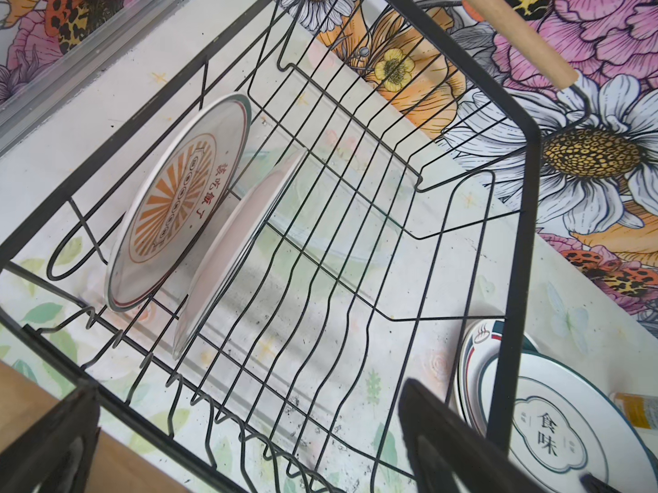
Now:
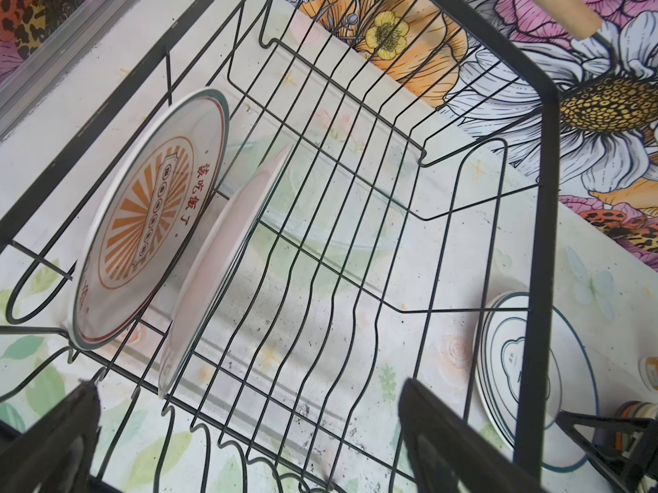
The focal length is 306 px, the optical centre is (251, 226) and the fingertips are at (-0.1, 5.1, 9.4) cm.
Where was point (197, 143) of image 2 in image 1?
[220, 143]
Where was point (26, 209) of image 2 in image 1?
[85, 173]
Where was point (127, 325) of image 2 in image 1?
[142, 300]
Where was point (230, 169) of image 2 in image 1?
[243, 174]
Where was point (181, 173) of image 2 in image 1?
[204, 168]
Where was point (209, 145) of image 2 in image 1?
[229, 147]
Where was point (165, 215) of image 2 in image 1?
[185, 205]
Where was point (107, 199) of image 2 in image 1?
[154, 172]
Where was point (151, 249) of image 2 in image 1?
[169, 234]
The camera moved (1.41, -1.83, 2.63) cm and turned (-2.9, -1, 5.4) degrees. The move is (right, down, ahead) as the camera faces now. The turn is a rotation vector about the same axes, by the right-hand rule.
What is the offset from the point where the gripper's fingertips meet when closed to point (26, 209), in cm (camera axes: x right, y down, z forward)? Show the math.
In image 1: (85, 173)
Lens distortion: small
With the camera's turn undone = (85, 173) rotated by (2.9, 1, -5.4) degrees = (85, 173)
Disparity in x = 85 − 26 = 59 px
Pixels from centre = 85 − 251 = -166 px
Depth = (focal length × move right − pixels from centre × move ahead) / disparity = (306 × 1.41 − (-166) × 2.63) / 59 = (431.46 − (-436.58)) / 59 = 868.04 / 59 = 14.7 cm
Right of the camera = (x − centre x) × depth / focal length = (26 − 251) × 14.7 / 306 = -10.8 cm
Down from the camera = (y − centre y) × depth / focal length = (209 − 226) × 14.7 / 306 = -0.8 cm
From the fingertips = (right, down, depth) − fingertips = (-10.8, -0.8, 14.7) − (-0.1, 5.1, 9.4) = (-10.7, -5.9, 5.3) cm
Would the fingertips close on that exact spot? no
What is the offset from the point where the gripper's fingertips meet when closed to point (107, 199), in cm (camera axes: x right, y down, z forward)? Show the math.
In image 1: (154, 172)
Lens distortion: small
With the camera's turn undone = (154, 172) rotated by (2.9, 1, -5.4) degrees = (154, 165)
Disparity in x = 154 − 107 = 47 px
Pixels from centre = 154 − 251 = -97 px
Depth = (focal length × move right − pixels from centre × move ahead) / disparity = (306 × 1.41 − (-97) × 2.63) / 47 = (431.46 − (-255.11)) / 47 = 686.57 / 47 = 14.6 cm
Right of the camera = (x − centre x) × depth / focal length = (107 − 251) × 14.6 / 306 = -6.9 cm
Down from the camera = (y − centre y) × depth / focal length = (199 − 226) × 14.6 / 306 = -1.3 cm
From the fingertips = (right, down, depth) − fingertips = (-6.9, -1.3, 14.6) − (-0.1, 5.1, 9.4) = (-6.8, -6.4, 5.2) cm
Would the fingertips close on that exact spot? no
